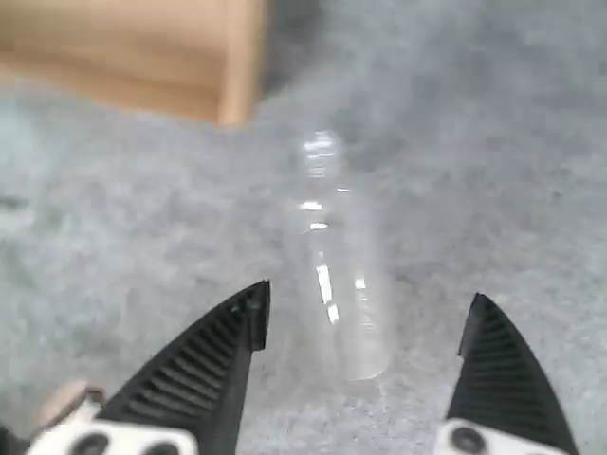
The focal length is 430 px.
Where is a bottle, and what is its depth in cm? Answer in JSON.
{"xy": [332, 246], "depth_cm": 21.4}
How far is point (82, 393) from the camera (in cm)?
26.2
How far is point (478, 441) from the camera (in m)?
0.073
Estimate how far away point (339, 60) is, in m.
0.179
